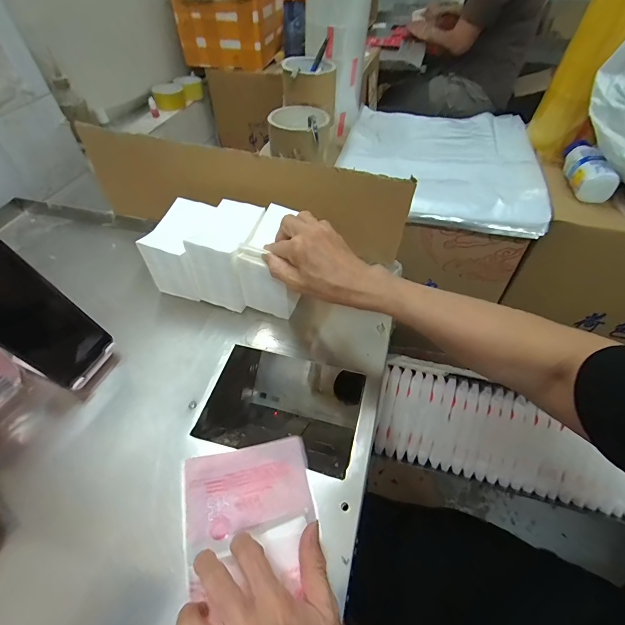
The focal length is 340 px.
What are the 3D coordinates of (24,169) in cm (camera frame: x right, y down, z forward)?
(-53.9, -26.7, 63.7)

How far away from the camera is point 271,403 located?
22.52 inches

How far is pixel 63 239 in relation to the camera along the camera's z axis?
1.958 ft

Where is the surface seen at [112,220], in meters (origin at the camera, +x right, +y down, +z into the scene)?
(-0.348, -0.160, 0.594)

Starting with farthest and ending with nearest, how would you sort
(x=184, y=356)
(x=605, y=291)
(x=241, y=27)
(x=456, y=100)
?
1. (x=456, y=100)
2. (x=241, y=27)
3. (x=605, y=291)
4. (x=184, y=356)

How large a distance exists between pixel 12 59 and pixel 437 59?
1483 millimetres

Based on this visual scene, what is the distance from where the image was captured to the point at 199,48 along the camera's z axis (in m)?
1.015

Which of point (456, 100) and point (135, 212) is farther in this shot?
point (456, 100)

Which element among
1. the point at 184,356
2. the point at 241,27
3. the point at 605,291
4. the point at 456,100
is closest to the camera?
the point at 184,356

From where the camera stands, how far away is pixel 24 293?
35.1 cm

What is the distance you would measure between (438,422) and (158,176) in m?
0.523

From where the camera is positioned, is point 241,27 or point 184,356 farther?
point 241,27

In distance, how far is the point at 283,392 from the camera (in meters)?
0.576

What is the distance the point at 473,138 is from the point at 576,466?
56.7 centimetres

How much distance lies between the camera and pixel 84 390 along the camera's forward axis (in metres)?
0.419

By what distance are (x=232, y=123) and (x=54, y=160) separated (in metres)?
0.676

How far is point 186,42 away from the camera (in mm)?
1008

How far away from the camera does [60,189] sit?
709 millimetres

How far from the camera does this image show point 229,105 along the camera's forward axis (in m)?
1.156

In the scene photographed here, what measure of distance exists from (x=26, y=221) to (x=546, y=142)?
97.3 cm

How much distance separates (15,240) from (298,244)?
54.2 cm

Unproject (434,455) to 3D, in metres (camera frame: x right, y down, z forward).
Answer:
(0.158, 0.186, 0.447)

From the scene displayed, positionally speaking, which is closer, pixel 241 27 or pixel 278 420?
pixel 278 420
